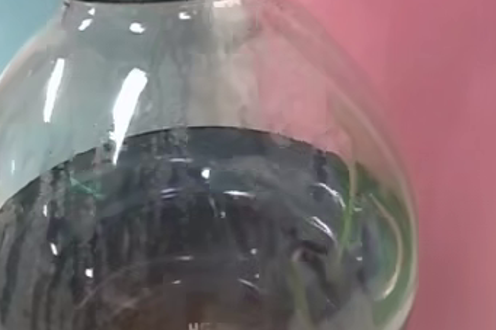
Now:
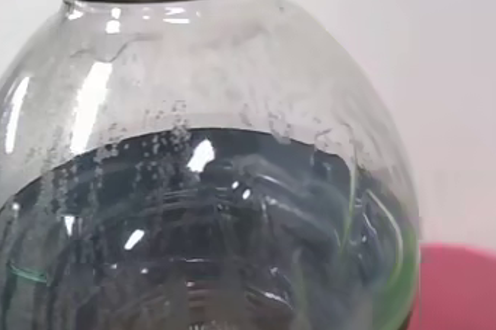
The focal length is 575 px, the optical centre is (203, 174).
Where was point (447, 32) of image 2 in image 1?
out of view
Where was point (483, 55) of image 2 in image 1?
out of view
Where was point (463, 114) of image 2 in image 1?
out of view
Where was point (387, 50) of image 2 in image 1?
out of view
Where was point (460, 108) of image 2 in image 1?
out of view
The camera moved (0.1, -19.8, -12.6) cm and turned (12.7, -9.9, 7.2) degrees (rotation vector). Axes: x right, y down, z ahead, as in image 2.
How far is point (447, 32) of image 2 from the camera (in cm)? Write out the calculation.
Match in image 1: out of view, so can't triangulate
Depth by eye ≈ 37.7 cm
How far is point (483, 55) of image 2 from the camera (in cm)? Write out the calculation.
Match in image 1: out of view, so can't triangulate
Depth by eye ≈ 36.8 cm
